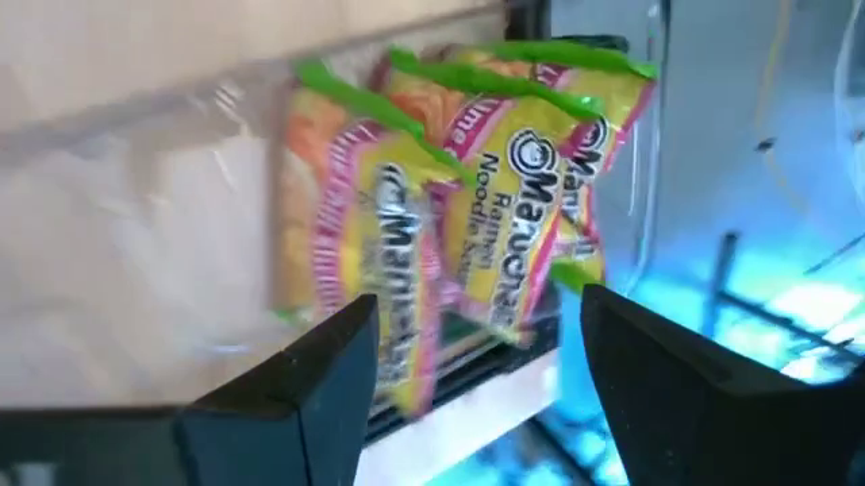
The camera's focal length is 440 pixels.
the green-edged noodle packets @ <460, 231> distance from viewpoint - 196mm.
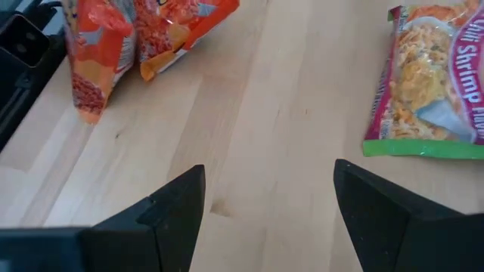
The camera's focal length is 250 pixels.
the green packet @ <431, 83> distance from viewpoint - 169mm.
